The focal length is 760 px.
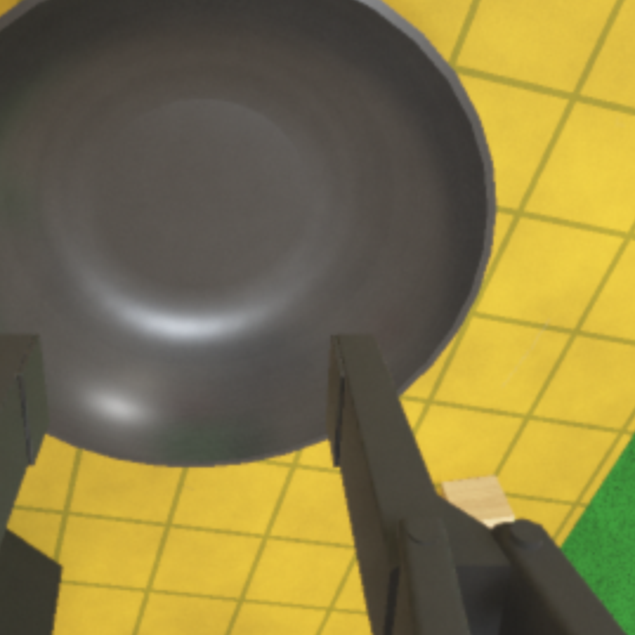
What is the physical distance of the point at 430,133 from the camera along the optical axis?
0.798 feet

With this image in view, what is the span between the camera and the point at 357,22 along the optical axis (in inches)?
8.39

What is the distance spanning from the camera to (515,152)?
0.282 meters

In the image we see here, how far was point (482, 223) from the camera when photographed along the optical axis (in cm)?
24.9

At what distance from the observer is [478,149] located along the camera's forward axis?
0.761 feet

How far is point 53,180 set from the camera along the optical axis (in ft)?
0.828

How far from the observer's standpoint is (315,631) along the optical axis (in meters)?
0.436

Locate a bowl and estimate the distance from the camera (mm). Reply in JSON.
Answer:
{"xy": [197, 199], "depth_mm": 267}
